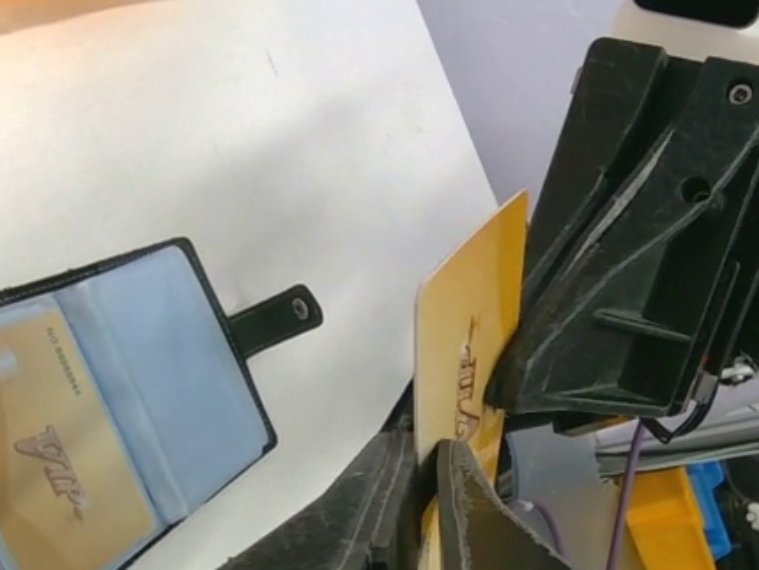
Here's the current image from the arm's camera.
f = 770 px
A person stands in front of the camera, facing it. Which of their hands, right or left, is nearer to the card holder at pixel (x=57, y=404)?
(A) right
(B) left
(A)

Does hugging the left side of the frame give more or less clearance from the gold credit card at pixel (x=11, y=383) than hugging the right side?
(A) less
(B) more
(A)

